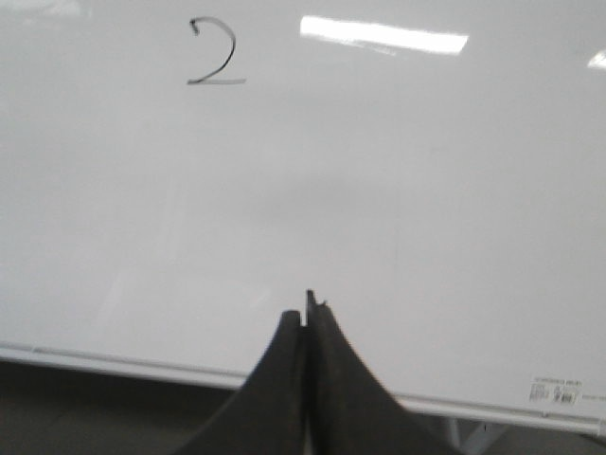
Estimate the real-world distance between the surface at <292, 432> and the surface at <543, 230>.
a. 0.417 meters
b. 0.253 meters
c. 0.153 meters
d. 0.093 meters
a
What's the camera's distance to the surface at <292, 432>?
a. 0.144 meters
b. 0.066 meters
c. 0.314 meters
b
Determine whether the surface at <381, 440> is positioned at a distance of less than 0.11 meters from the camera.
a. Yes
b. No
a
Where along the depth axis is the surface at <543, 230>, counting from the camera?
a. 0.421 meters
b. 0.903 meters
a
